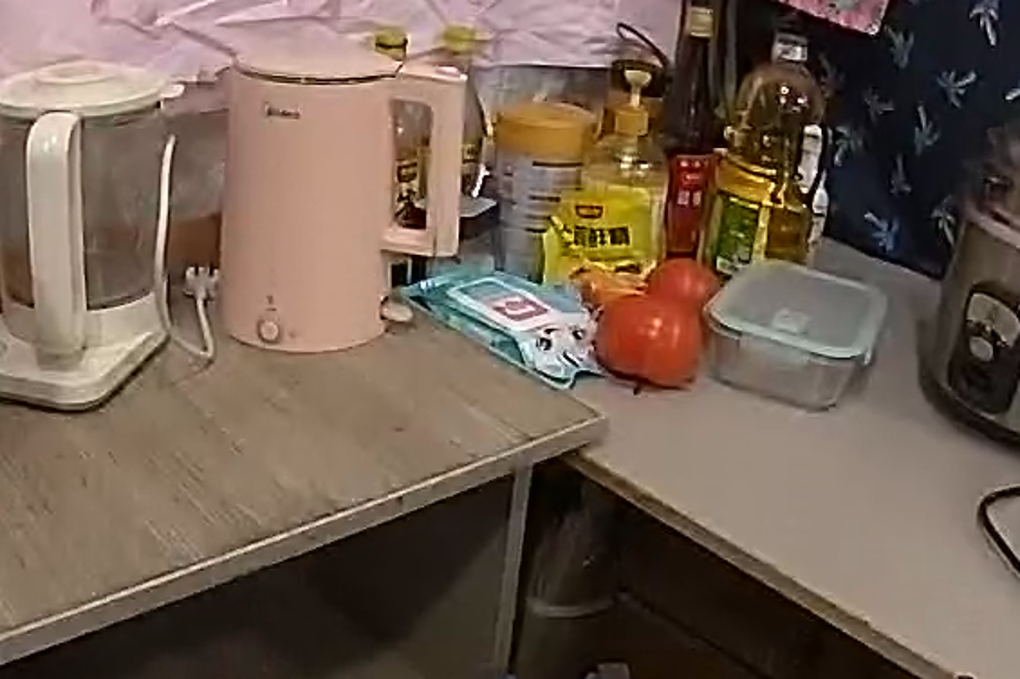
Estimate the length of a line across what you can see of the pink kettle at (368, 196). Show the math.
Real span ≈ 18.9 cm
Edge pixels: (227, 195), (463, 197)
Span in pixels = √((463 − 227)² + (197 − 195)²) = 236 px
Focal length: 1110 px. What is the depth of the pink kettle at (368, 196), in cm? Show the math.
Depth = focal length × real span ÷ span in pixels = 1110 × 18.9 ÷ 236 = 88.9 cm
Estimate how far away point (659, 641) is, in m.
1.02
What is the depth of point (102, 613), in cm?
58.3
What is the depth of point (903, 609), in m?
0.71
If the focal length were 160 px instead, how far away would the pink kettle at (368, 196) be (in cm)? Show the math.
Depth = focal length × real span ÷ span in pixels = 160 × 18.9 ÷ 236 = 12.8 cm
